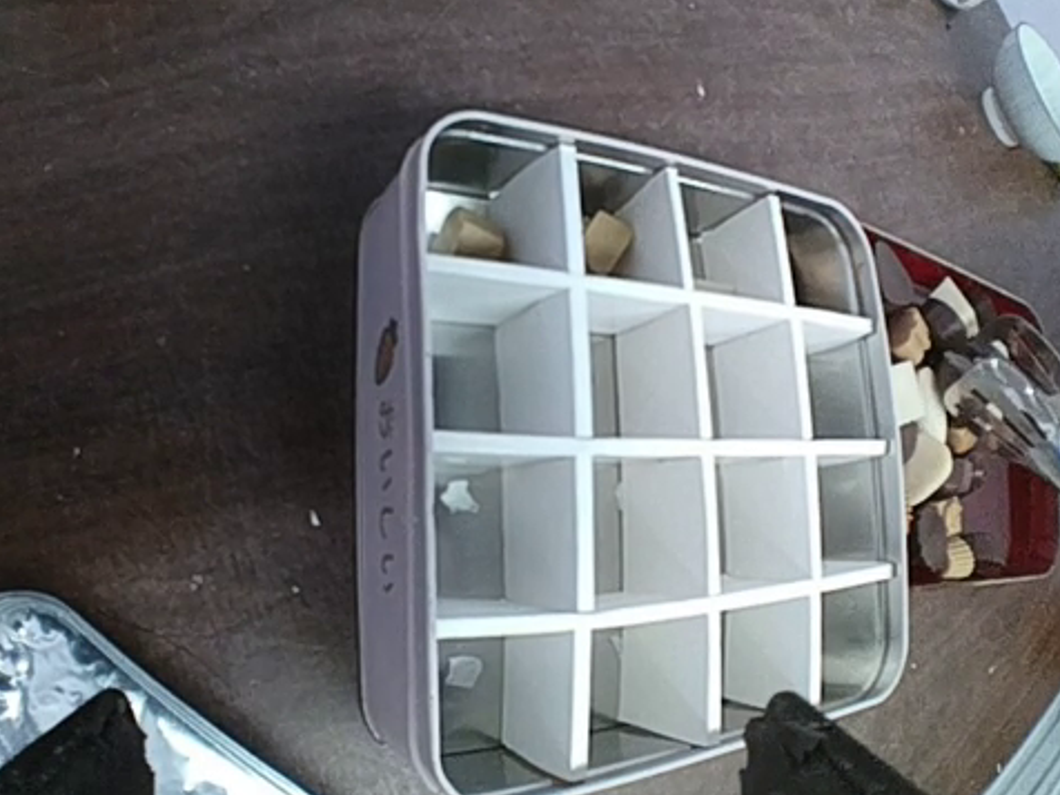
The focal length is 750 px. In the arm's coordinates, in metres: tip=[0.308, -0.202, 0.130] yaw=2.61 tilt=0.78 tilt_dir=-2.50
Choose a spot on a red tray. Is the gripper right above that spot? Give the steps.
Red tray: pixel (1012, 513)
Spot straight below the gripper: (296, 648)
Gap right in the picture ≈ 0.408 m
Gap up in the picture ≈ 0.036 m
Picture right, in the arm's axes = (cos(yaw), sin(yaw)) = (cos(2.61), sin(2.61)) = (-0.862, 0.507)
Picture up, in the arm's axes = (-sin(yaw), cos(yaw)) = (-0.507, -0.862)
Move = gap right × picture right + gap up × picture up = 0.408 × (-0.862, 0.507) + 0.036 × (-0.507, -0.862) = (-0.370, 0.176) m
New position = tip + move = (0.308, -0.202) + (-0.370, 0.176) = (-0.062, -0.026) m
Distance to move = √((-0.370)² + 0.176²) = 0.410 m
Lined up (within 0.02 m)? 0.410 ≥ 0.02, so no
